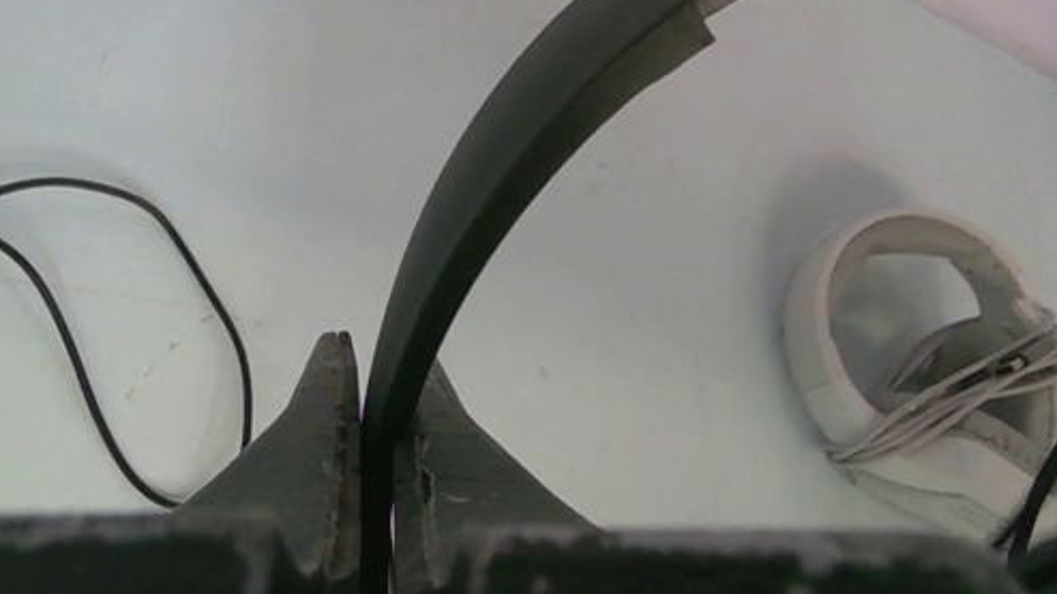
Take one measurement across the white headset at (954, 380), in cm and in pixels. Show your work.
Actual size ≈ 17.1 cm
Edge pixels: (792, 284), (1054, 439)
Size in pixels = √((1054 - 792)² + (439 - 284)²) = 304 px
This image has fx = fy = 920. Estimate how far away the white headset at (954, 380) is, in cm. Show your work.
Distance = focal length · actual size / size in pixels = 920 · 17.1 / 304 = 51.8 cm
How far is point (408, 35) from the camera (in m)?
0.497
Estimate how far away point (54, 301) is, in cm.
37.6
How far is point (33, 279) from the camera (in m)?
0.373
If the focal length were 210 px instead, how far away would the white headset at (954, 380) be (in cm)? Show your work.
Distance = focal length · actual size / size in pixels = 210 · 17.1 / 304 = 11.8 cm
